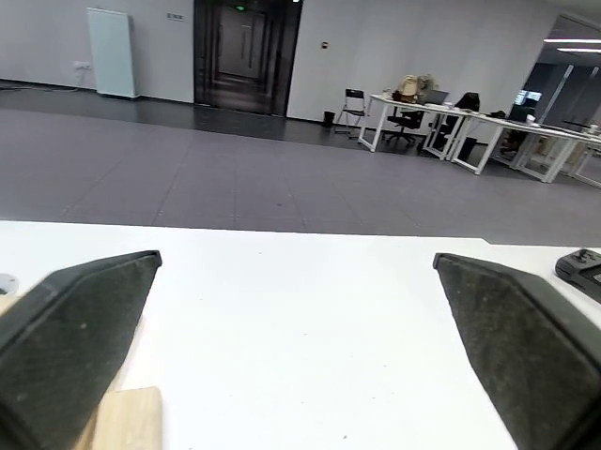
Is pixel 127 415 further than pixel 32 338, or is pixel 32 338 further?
pixel 127 415

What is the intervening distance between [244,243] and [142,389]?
0.235 meters

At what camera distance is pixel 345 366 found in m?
0.275

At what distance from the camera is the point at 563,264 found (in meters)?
0.503

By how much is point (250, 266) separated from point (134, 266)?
29.3 cm

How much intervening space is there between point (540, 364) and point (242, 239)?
0.397m

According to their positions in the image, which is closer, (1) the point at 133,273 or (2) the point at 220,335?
(1) the point at 133,273

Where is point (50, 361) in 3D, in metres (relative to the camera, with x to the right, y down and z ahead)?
(-0.050, 0.024, 0.057)

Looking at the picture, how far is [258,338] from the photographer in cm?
28.4

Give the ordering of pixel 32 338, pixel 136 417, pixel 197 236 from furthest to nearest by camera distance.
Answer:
pixel 197 236 > pixel 136 417 > pixel 32 338

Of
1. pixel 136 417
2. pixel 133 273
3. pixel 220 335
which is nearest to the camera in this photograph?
pixel 133 273

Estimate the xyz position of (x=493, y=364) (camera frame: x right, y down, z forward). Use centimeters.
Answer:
(4.7, 3.0, 6.9)

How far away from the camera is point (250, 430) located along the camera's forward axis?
0.214 metres

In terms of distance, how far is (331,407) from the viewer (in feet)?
0.785

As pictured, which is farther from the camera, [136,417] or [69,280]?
[136,417]

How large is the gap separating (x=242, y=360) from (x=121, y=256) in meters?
0.207

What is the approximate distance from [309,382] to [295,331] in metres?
0.057

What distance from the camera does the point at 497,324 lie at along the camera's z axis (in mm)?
68

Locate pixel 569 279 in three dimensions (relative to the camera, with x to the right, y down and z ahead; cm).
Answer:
(46.8, 6.7, 49.1)

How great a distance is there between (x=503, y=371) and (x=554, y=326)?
18 mm

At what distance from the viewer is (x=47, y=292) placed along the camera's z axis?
0.061 metres

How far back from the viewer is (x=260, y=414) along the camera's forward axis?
8.84 inches

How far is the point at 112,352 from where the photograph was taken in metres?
0.075
